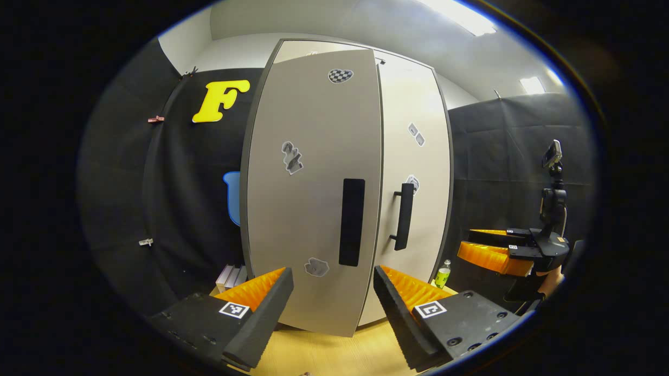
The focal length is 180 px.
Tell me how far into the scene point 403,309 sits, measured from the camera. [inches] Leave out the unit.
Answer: 2.8
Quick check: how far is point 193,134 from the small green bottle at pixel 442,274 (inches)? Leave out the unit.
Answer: 59.5
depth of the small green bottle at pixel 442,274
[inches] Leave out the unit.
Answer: 24.5
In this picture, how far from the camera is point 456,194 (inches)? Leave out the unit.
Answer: 39.5
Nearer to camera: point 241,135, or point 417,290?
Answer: point 417,290
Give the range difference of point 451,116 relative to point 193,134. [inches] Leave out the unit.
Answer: 14.8
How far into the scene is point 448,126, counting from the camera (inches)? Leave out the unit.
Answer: 15.2
